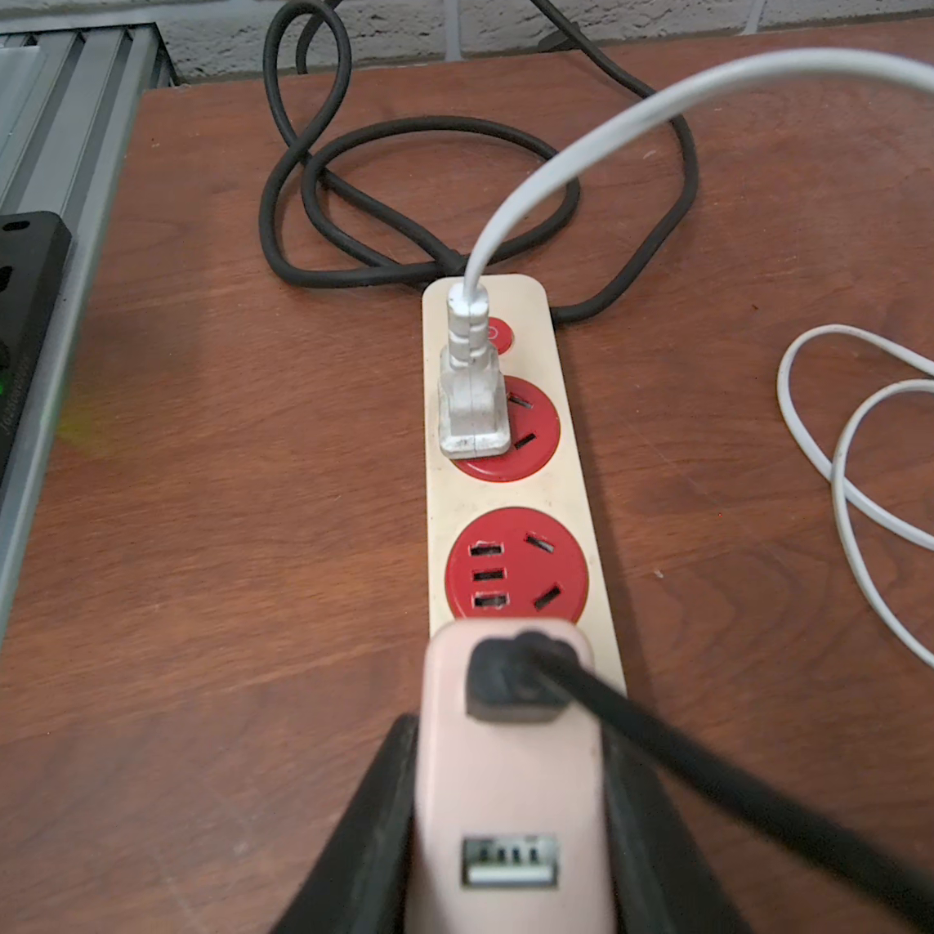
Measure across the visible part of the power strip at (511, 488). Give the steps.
Physical size: about 4.7 cm
Opposite edges: (427, 506), (581, 475)
Apparent size = sqrt((581 - 427)^2 + (506 - 475)^2) = 157 px
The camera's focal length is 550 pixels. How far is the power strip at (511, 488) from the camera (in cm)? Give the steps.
Depth = focal length * physical size / apparent size = 550 * 4.7 / 157 = 16.5 cm
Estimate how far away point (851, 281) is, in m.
0.241
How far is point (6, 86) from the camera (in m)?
0.314
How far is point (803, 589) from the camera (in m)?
0.166
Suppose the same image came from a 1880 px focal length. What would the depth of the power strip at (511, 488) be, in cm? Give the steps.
Depth = focal length * physical size / apparent size = 1880 * 4.7 / 157 = 56.3 cm
